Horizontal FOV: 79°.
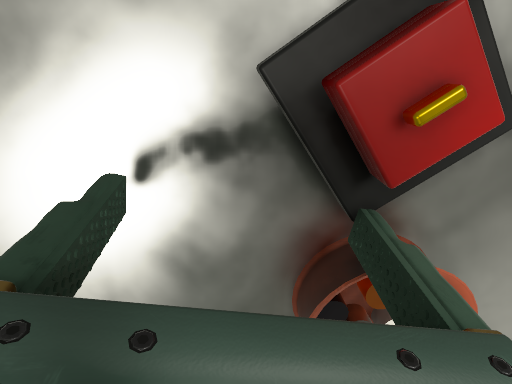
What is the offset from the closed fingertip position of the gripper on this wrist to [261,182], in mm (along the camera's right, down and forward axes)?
(8, -14, 14)

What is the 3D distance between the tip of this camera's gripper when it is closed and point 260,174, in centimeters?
2.3

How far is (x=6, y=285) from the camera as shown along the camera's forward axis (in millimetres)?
71

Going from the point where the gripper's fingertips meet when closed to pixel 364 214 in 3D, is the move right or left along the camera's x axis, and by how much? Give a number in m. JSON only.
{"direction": "right", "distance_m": 0.057}

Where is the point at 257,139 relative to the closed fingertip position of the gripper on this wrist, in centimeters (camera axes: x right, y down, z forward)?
(0.6, -3.5, 0.5)

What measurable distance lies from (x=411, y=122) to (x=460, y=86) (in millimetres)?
19

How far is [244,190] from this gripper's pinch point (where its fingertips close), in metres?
0.02

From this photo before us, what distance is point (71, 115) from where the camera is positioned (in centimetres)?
14.6

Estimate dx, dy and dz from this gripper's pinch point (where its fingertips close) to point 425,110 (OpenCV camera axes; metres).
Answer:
(0.065, -0.037, -0.042)

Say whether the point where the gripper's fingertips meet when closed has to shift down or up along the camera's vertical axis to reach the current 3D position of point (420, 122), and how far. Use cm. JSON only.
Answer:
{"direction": "up", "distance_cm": 3.4}

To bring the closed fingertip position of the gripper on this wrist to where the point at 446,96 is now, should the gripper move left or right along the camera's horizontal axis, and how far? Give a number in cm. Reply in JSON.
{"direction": "right", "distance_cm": 7.1}

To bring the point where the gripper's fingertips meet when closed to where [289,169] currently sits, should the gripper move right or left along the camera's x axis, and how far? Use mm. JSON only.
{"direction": "right", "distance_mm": 23}

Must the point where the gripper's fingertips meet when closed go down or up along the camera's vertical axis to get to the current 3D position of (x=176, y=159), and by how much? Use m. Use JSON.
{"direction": "up", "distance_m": 0.025}

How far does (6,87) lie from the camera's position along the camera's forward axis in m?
0.14

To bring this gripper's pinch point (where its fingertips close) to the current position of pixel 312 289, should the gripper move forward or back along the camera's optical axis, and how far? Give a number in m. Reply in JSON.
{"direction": "forward", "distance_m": 0.021}

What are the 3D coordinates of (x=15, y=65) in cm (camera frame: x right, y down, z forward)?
(-10.5, -5.5, 13.7)

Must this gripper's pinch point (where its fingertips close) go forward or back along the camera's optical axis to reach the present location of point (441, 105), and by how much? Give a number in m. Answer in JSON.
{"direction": "back", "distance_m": 0.043}

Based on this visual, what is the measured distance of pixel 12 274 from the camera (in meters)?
0.08
